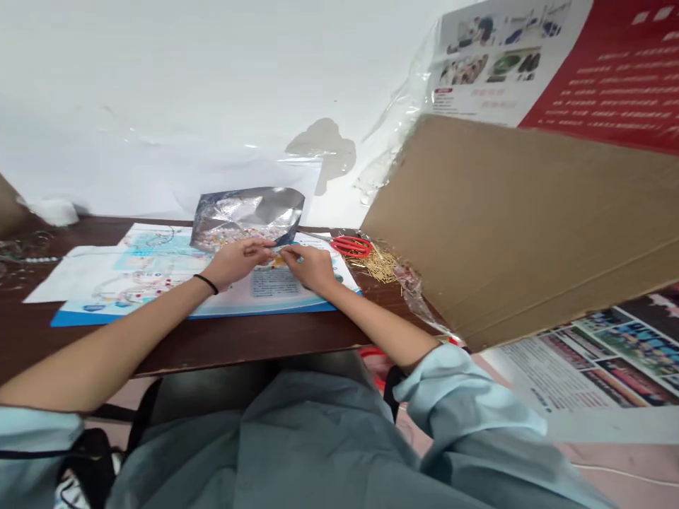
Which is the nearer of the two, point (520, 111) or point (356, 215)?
point (520, 111)

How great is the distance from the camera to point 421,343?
1.006 feet

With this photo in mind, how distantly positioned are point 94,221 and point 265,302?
1.506 feet

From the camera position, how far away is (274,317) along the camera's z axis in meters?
0.331

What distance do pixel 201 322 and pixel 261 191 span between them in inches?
13.77

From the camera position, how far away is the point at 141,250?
372mm

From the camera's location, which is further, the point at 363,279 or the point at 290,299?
the point at 363,279

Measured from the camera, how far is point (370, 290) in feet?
1.445

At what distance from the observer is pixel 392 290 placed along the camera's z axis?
45.6cm

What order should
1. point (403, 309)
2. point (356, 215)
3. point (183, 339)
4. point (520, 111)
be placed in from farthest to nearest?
point (356, 215) → point (403, 309) → point (520, 111) → point (183, 339)

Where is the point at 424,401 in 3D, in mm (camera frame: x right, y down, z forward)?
(95, 220, 262)

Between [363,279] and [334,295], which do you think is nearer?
[334,295]

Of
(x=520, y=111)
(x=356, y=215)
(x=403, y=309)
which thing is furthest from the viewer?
(x=356, y=215)

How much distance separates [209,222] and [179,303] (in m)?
0.259

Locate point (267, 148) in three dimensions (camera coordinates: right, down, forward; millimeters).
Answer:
(-136, -265, 415)

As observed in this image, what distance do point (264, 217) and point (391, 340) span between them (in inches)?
16.24

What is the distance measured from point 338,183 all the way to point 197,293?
1.353 feet

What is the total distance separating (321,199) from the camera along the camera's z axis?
21.06 inches

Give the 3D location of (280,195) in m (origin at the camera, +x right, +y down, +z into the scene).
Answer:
(-0.134, -0.176, 0.497)

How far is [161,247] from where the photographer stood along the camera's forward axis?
1.287 ft

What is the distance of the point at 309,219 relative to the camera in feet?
1.894

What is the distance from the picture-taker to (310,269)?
1.149 feet

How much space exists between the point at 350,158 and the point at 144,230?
46.0 cm
